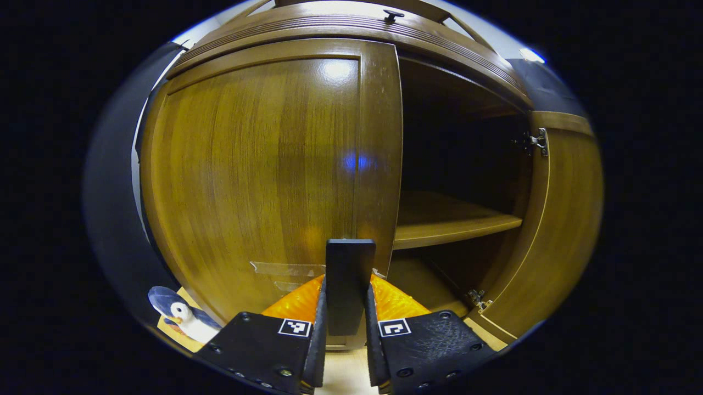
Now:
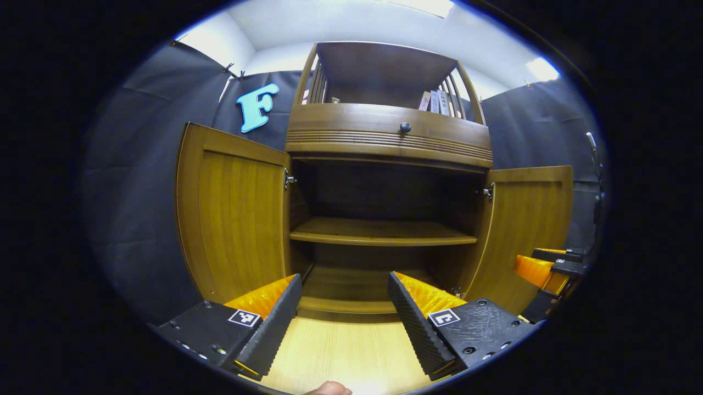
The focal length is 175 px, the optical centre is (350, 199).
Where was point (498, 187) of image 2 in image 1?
[552, 136]
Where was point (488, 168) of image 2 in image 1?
[528, 107]
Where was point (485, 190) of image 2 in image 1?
[533, 138]
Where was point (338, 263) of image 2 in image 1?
hidden
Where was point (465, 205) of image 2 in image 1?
[492, 165]
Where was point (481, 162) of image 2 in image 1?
[520, 95]
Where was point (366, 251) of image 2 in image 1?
hidden
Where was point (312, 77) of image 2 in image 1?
out of view
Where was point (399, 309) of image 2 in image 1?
on the gripper
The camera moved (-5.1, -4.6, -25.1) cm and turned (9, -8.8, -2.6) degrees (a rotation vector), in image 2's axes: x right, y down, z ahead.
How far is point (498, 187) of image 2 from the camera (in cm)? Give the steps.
In image 1: (552, 136)
Lens distortion: too large to triangulate
Estimated depth ≈ 31.0 cm
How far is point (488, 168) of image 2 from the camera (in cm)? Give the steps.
In image 1: (528, 107)
Lens distortion: too large to triangulate
Estimated depth ≈ 35.1 cm
